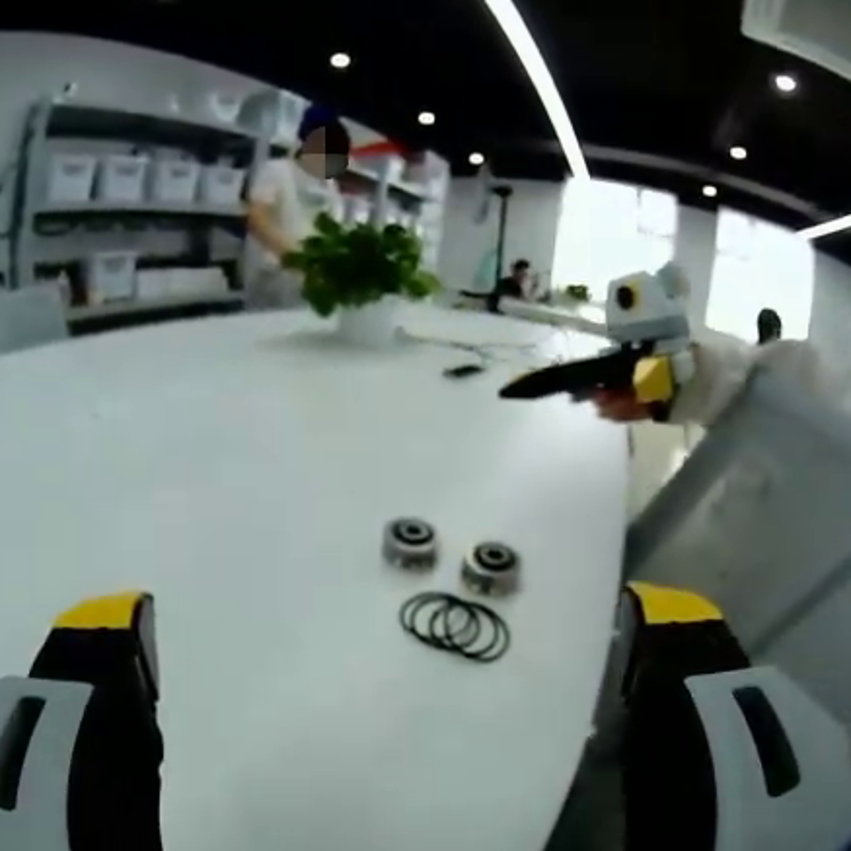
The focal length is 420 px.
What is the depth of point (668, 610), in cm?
7.6
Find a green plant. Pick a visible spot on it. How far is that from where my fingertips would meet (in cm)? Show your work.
Where the fingertips would meet: pixel (393, 599), depth: about 11.6 cm
Green plant: pixel (357, 265), depth: about 85.7 cm
Forward = object depth - fingertip depth = 85.7 - 11.6 = 74.1 cm
Right of the fingertips: about -5.6 cm
Down from the fingertips: about -35.7 cm
Total distance = sqrt(forward^2 + right^2 + down^2) = sqrt(74.1^2 + (-5.6)^2 + (-35.7)^2) = 82.4 cm
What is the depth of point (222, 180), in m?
2.048
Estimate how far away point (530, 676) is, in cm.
18.7
